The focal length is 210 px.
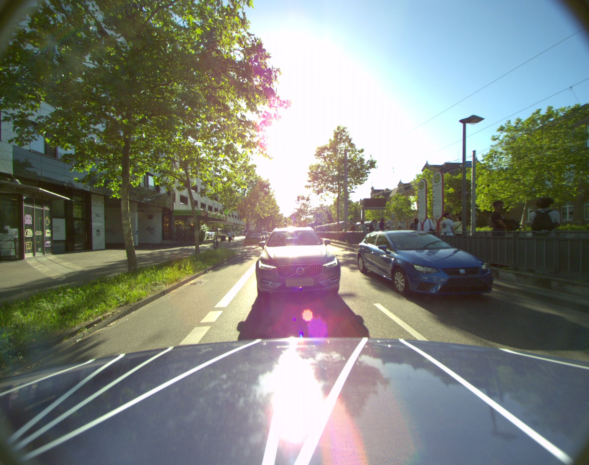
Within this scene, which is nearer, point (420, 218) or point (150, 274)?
point (150, 274)

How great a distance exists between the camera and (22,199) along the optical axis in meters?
9.59

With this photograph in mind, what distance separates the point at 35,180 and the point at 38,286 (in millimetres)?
8708

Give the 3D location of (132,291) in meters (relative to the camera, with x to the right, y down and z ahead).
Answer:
(-4.10, 1.43, 5.20)

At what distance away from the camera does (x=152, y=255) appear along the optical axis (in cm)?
1396

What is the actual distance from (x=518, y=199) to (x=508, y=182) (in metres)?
2.49

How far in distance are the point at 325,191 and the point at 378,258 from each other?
19.3 metres

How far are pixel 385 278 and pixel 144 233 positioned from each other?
27.3 m

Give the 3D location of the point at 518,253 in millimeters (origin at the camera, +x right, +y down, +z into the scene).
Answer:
(5208, 440, 4840)

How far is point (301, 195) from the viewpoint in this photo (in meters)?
57.6

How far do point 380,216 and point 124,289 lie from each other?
59902 mm

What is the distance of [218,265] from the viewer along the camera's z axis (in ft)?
32.7

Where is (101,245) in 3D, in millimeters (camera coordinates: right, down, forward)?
(-15046, 817, 16069)

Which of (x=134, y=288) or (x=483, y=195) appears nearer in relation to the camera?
(x=134, y=288)

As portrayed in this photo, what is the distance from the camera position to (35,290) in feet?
19.3

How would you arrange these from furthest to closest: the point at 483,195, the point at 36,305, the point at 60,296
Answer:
the point at 483,195 → the point at 60,296 → the point at 36,305

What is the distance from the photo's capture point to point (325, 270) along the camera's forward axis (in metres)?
4.34

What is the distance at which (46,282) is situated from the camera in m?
6.76

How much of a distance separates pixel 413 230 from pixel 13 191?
61.1 feet

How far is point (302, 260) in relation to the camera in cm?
454

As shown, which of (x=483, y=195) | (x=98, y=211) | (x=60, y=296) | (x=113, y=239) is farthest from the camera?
(x=483, y=195)

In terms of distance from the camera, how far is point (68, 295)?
470cm

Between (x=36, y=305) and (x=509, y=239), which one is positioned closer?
(x=36, y=305)
